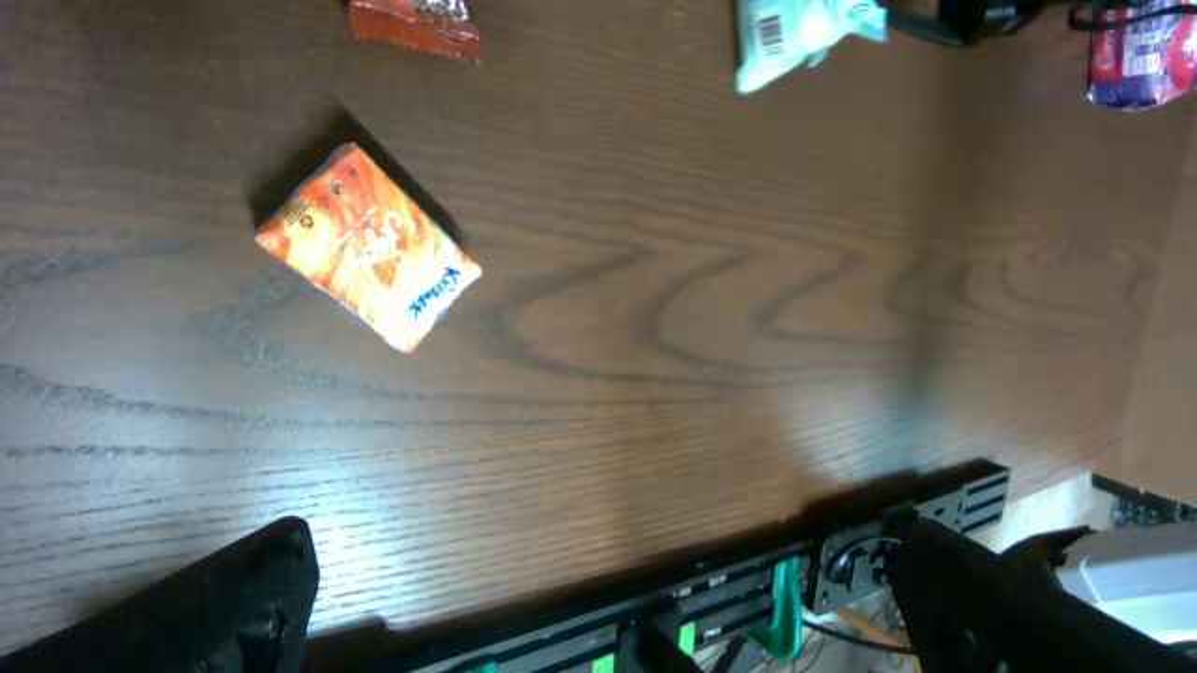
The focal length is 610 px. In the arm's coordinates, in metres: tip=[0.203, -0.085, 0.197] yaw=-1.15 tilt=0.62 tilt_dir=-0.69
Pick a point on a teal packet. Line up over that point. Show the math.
Teal packet: pixel (792, 28)
Going straight down, the gripper lands at: (342, 334)
Error right in the image: about 0.247 m
Error up in the image: about 0.159 m
Image right, in the arm's axes = (cos(yaw), sin(yaw)) = (cos(-1.15), sin(-1.15)) = (0.408, -0.913)
Image up, in the arm's axes = (-sin(yaw), cos(yaw)) = (0.913, 0.408)
Move = error right * image right + error up * image up = 0.247 * (0.408, -0.913) + 0.159 * (0.913, 0.408) = (0.246, -0.161) m
New position = tip + move = (0.203, -0.085) + (0.246, -0.161) = (0.449, -0.246) m
Length of the move = sqrt(0.246^2 + (-0.161)^2) = 0.294 m
Lined up before the move (within 0.02 m)? 0.294 >= 0.02, so no
